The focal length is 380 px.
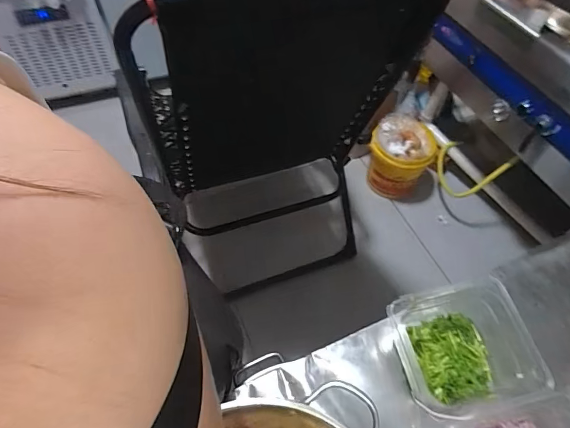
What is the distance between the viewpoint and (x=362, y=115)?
1033 mm

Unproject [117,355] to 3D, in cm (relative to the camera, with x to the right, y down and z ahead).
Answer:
(-5.5, 4.7, 13.1)

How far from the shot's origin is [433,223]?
69.04 inches

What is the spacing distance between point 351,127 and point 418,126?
0.72m

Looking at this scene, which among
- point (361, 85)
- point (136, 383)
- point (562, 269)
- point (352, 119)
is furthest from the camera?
point (352, 119)

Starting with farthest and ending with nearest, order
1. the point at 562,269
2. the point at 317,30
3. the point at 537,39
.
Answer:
1. the point at 537,39
2. the point at 317,30
3. the point at 562,269

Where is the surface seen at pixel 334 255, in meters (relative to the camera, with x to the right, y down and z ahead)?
(0.200, 0.167, 1.527)

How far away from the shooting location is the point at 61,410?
12.3cm

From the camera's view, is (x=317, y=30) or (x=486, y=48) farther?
(x=486, y=48)

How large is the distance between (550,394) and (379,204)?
54.60 inches

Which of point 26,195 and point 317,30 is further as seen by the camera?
point 317,30

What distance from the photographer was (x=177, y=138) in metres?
0.84

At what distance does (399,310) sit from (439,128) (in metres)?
1.53

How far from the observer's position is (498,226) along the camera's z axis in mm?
1728

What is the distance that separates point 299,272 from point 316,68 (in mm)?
890

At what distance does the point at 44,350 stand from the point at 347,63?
0.85 meters

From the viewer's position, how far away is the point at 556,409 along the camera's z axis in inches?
17.63

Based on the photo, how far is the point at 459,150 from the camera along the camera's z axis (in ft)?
6.08

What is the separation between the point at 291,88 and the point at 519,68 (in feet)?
2.99

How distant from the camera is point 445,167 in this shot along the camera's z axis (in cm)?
186.9

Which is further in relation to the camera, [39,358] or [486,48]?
[486,48]

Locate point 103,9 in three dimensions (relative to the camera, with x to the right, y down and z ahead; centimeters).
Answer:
(-82.1, -92.8, 179.5)

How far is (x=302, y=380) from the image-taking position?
0.56 metres
